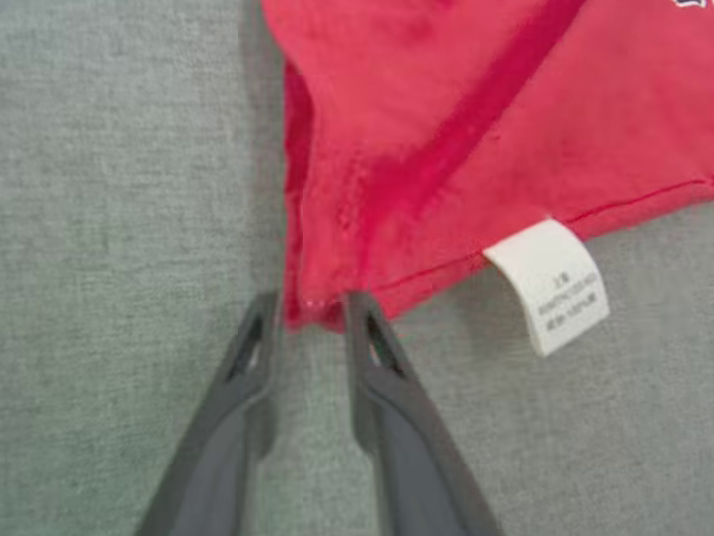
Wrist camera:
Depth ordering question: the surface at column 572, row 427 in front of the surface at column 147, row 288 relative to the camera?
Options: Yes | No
No
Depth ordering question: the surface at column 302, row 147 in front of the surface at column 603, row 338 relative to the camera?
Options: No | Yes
Yes
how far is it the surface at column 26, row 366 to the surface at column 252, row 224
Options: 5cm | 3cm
5cm
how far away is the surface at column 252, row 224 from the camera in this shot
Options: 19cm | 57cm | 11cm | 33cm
11cm
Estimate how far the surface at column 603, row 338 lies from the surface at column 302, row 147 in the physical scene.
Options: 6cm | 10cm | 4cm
10cm
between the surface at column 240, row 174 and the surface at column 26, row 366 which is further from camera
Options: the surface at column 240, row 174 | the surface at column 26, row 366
the surface at column 240, row 174
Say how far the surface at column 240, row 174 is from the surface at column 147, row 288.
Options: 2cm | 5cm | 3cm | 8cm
3cm
